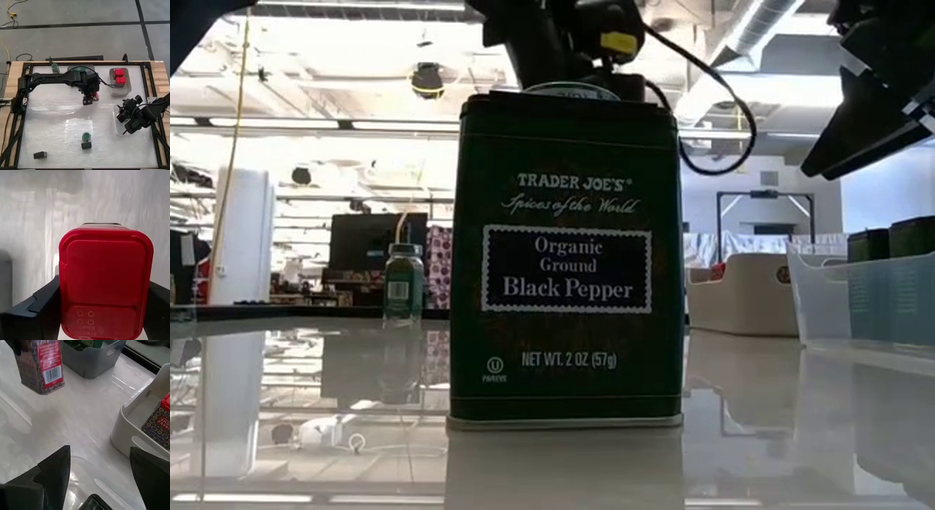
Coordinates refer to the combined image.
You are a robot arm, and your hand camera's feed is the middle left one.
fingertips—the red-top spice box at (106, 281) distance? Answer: Approx. 1.3 in.
